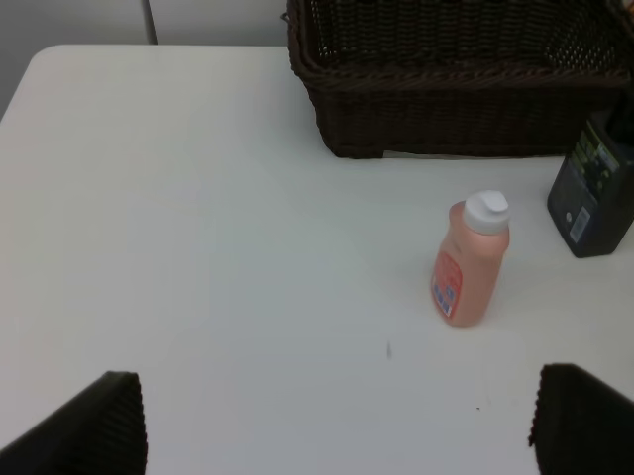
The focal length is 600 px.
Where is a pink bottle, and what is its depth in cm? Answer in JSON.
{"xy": [474, 246], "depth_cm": 38.0}
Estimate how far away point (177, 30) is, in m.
0.708
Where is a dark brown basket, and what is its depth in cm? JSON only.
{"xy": [485, 78], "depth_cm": 46.7}
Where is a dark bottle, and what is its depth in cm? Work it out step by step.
Location: (590, 198)
Opposite edges: (590, 116), (590, 255)
Size in the image = 255 - 116 = 139 px
Physical size ≈ 11.0 cm
Depth = focal length * physical size / size in the image = 600 * 11.0 / 139 = 47.5 cm
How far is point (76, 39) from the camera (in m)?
0.709
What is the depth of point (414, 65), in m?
0.672
